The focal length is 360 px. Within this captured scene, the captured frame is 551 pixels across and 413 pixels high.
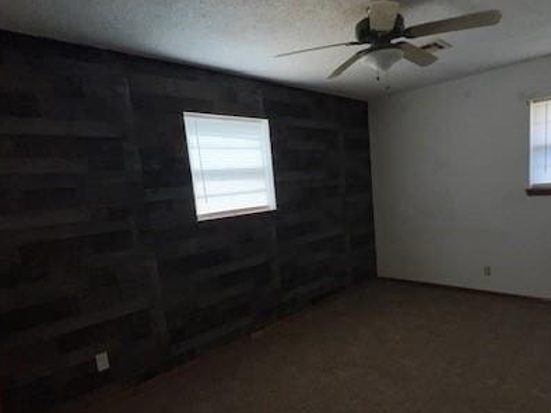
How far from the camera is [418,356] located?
250 centimetres

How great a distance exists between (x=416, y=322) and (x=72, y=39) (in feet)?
10.9

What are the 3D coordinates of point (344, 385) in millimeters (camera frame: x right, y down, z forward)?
(472, 1206, 2260)

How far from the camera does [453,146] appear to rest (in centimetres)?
377

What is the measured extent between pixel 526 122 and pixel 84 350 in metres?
4.08

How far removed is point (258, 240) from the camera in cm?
340

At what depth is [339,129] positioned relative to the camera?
420 centimetres

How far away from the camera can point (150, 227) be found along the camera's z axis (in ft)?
9.11

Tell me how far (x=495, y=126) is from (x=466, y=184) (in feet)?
2.06

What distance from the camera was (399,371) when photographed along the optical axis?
233cm

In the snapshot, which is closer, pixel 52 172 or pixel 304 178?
pixel 52 172

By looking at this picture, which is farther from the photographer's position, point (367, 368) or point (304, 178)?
point (304, 178)

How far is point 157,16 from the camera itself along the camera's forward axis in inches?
85.0

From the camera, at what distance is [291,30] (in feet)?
7.78

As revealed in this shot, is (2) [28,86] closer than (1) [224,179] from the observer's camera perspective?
Yes

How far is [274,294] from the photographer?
138 inches

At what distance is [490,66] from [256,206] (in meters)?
2.57

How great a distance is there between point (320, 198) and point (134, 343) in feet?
7.49

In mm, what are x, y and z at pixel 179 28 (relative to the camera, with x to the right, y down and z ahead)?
(-529, -1016, 2328)

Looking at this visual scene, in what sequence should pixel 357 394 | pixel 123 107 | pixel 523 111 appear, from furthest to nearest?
pixel 523 111
pixel 123 107
pixel 357 394

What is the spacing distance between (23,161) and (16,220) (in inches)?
13.3

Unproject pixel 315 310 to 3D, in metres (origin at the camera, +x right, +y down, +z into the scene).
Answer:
(0.45, 1.13, 3.77)

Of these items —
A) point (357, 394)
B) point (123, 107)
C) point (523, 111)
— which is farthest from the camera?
point (523, 111)
